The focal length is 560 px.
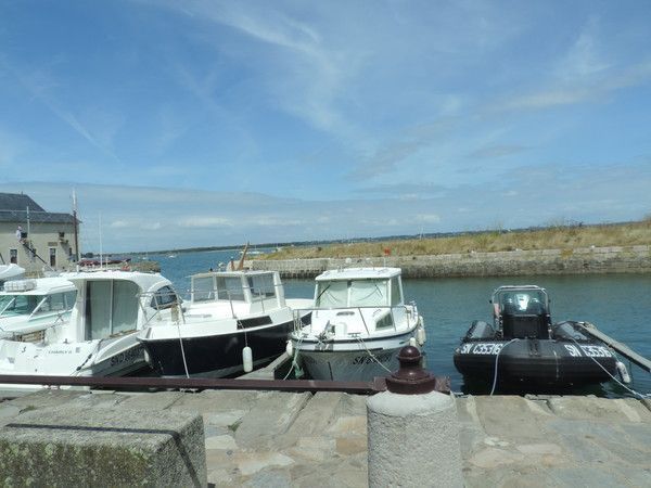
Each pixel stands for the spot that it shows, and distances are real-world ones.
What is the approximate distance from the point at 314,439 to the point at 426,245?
1965 inches

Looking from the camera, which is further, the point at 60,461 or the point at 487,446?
the point at 487,446

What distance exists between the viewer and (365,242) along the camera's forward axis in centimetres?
7444

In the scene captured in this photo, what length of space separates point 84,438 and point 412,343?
33.2 ft

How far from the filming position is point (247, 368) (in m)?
13.1

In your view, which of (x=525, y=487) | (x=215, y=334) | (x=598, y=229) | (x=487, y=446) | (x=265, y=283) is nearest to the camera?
(x=525, y=487)

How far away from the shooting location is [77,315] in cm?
1384

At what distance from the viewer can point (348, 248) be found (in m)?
61.2

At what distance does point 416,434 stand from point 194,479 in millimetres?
1402

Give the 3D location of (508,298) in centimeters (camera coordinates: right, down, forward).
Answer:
(435, 130, 1340)

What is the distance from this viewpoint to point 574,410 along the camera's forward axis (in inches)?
232

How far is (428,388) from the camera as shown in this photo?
122 inches

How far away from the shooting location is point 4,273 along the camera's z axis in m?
22.9

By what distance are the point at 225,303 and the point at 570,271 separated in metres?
34.6

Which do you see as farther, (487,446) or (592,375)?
(592,375)

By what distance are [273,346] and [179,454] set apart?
1161 cm

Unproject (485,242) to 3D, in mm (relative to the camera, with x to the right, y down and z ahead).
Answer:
(14944, -152, 52562)

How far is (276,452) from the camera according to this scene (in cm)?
516

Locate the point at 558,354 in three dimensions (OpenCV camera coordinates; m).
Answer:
(4.62, 2.19, 11.18)

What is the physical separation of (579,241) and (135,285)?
4234 cm

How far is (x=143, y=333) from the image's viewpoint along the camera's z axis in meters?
13.1

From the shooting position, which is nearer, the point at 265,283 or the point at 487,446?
the point at 487,446

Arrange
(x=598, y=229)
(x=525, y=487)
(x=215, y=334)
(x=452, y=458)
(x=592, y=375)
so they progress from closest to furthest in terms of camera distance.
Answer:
(x=452, y=458)
(x=525, y=487)
(x=592, y=375)
(x=215, y=334)
(x=598, y=229)
